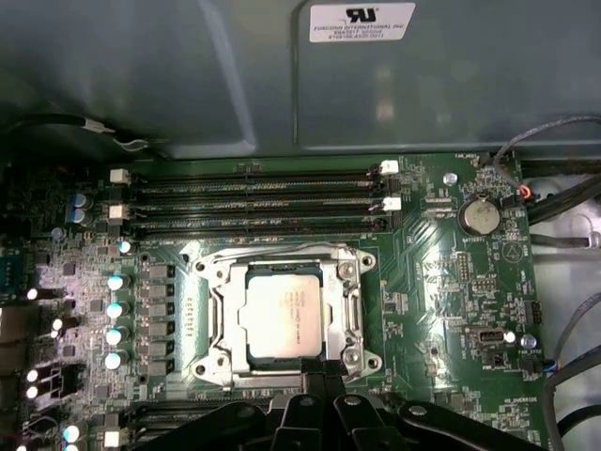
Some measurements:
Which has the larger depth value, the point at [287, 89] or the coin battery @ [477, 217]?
The coin battery @ [477, 217].

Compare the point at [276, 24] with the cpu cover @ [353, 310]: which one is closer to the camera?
The point at [276, 24].

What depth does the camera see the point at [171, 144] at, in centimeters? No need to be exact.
21 cm.

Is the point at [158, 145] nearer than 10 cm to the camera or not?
No.

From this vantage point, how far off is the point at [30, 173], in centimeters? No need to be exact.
22 cm.

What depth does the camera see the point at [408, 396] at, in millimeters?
200 mm.

